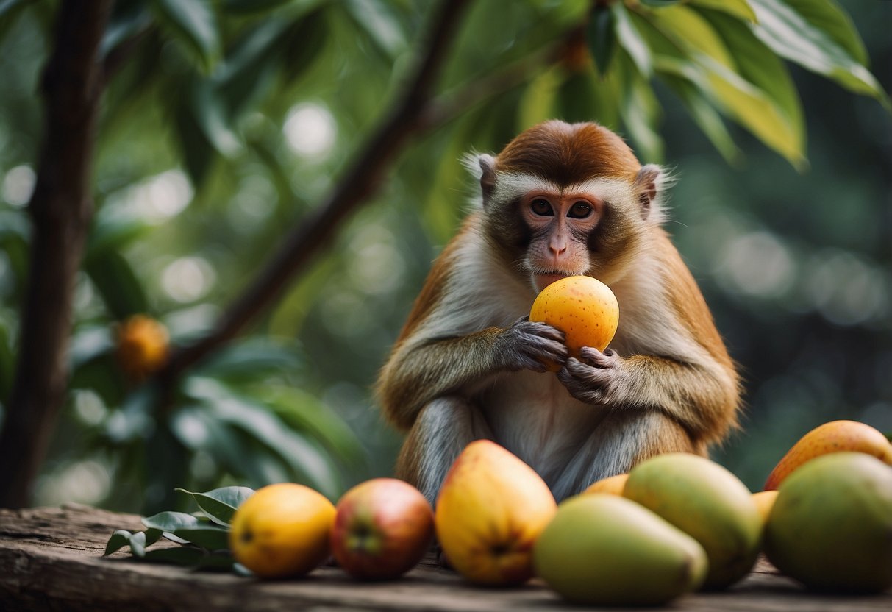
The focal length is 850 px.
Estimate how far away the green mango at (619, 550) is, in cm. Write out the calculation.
Edge pixels: (534, 545), (707, 559)
Actual size ≈ 37.1 cm
Size in the image = √((707 - 534)² + (559 - 545)²) = 174 px
Distance from the camera = focal length × actual size / size in the image = 850 × 37.1 / 174 = 181.2 cm
